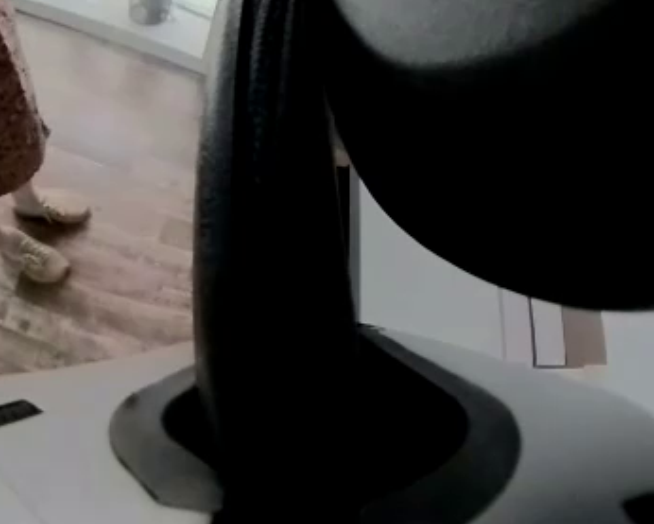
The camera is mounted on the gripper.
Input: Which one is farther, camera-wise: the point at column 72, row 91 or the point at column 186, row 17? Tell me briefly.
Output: The farther one is the point at column 186, row 17.
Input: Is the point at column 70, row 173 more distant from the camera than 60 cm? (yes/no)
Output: Yes.
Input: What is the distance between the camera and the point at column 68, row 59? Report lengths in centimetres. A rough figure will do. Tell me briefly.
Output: Roughly 75 cm.
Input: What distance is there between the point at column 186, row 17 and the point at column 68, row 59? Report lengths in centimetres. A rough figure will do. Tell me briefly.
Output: roughly 60 cm
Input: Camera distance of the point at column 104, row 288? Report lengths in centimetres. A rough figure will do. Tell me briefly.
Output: I'd say 76 cm.
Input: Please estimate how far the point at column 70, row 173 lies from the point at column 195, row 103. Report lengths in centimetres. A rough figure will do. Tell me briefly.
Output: Approximately 60 cm.
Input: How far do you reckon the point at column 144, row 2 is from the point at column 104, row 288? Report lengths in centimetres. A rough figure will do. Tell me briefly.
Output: roughly 120 cm
